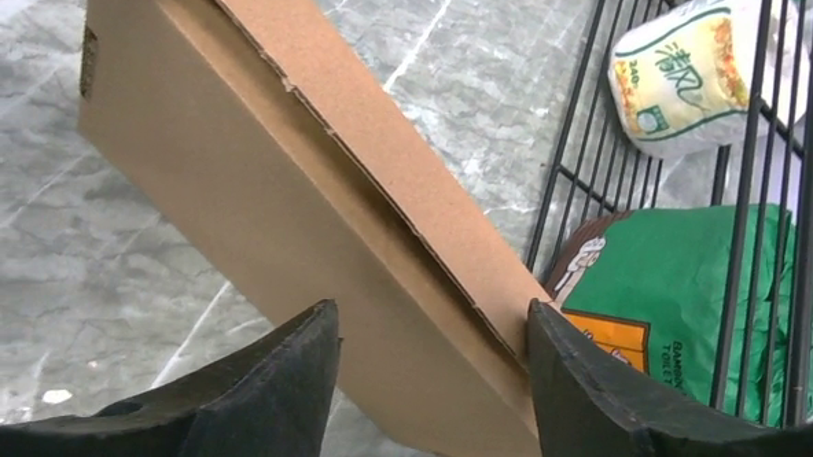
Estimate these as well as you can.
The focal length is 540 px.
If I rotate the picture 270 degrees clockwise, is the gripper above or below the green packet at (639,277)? Below.
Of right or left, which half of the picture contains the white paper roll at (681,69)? Right.
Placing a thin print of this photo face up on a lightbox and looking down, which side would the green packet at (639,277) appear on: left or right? Right.
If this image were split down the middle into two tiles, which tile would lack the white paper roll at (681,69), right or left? Left.
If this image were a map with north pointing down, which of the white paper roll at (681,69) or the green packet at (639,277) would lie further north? The green packet.
